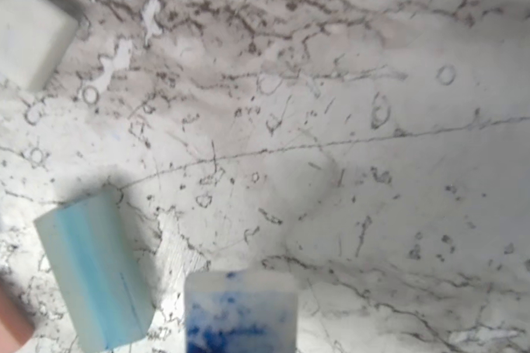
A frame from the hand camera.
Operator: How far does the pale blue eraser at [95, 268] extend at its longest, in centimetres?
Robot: 4.4 centimetres
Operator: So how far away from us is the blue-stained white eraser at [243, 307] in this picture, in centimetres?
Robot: 8.1 centimetres
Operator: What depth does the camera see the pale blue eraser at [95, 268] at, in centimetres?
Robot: 12.1 centimetres
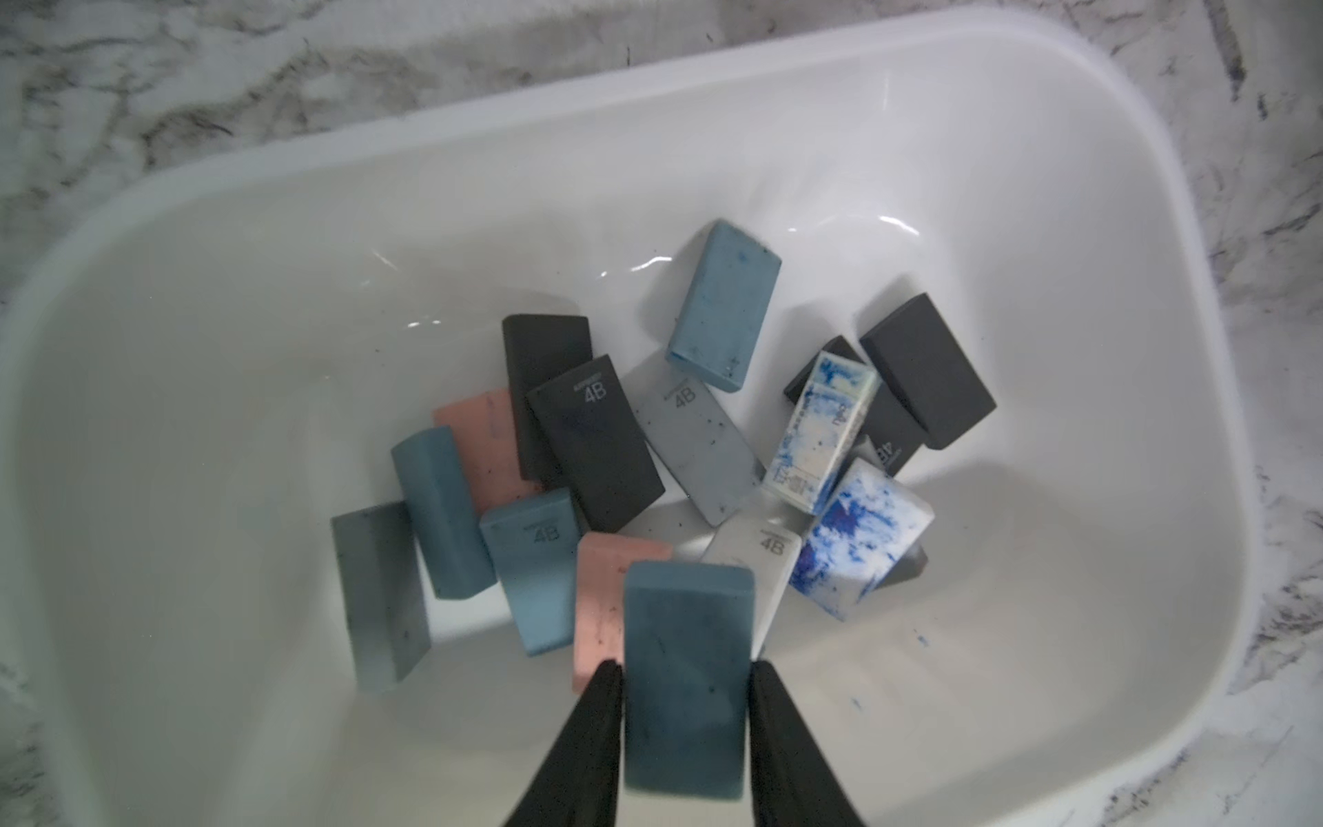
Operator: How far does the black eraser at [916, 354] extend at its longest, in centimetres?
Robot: 4.3 centimetres
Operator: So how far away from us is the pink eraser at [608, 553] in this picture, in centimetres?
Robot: 12.2 centimetres
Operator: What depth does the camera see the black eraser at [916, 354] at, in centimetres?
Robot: 14.7 centimetres
